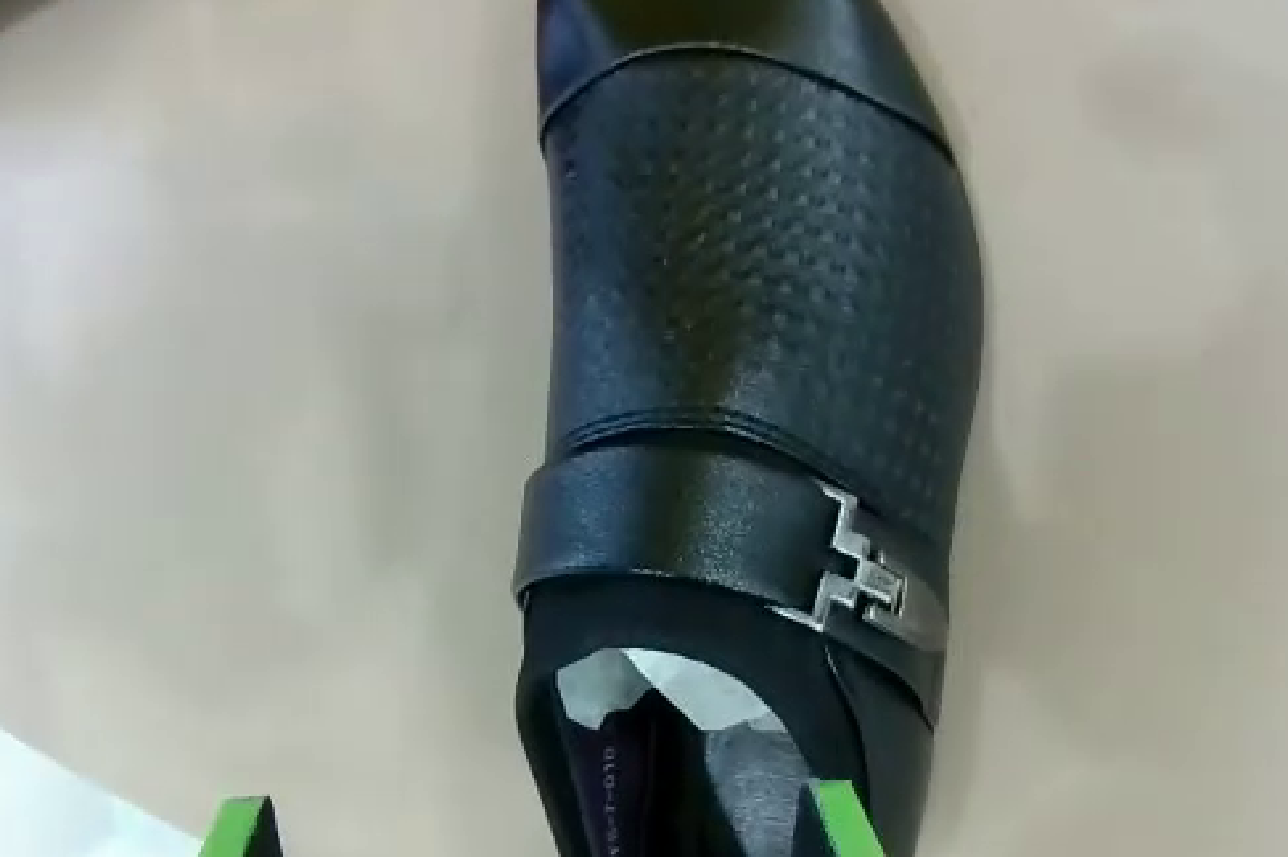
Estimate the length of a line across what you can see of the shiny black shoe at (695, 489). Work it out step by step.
Physical size ≈ 8.3 cm
Endpoints: (531, 483), (956, 500)
Size in pixels = √((956 − 531)² + (500 − 483)²) = 425 px
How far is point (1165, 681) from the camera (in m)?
0.193
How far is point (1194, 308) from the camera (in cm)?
16.6
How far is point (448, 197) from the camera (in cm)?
25.6
